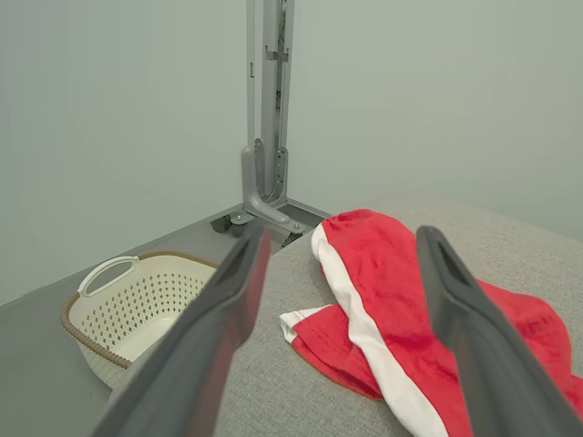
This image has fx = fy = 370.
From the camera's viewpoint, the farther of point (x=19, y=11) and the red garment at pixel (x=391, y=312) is point (x=19, y=11).
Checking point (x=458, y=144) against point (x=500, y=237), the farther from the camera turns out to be point (x=458, y=144).
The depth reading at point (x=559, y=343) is 9.0 inches.
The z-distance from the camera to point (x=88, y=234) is 30.0 inches.
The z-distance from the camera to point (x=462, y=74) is 29.0 inches.
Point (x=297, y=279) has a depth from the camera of 14.4 inches.
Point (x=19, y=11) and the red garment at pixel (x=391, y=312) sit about 26.5 inches from each other.
